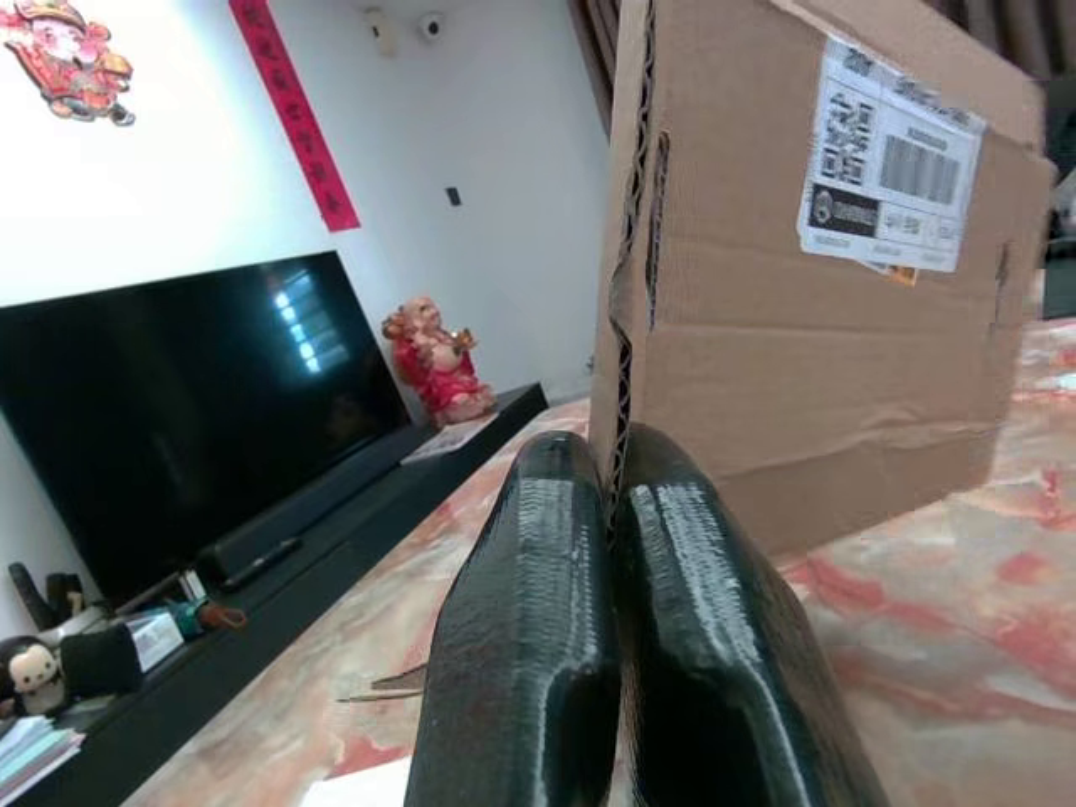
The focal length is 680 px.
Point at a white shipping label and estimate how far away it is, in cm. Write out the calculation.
Location: (895, 155)
Edges: (877, 263), (906, 77)
Size in pixels = sqrt((906 - 877)^2 + (263 - 77)^2) = 188 px
Actual size: about 5.4 cm
Depth = focal length * actual size / size in pixels = 680 * 5.4 / 188 = 19.5 cm
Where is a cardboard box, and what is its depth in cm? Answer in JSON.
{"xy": [834, 387], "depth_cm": 20.6}
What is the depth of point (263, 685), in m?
0.536
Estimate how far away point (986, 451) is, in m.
0.281
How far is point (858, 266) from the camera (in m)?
0.203
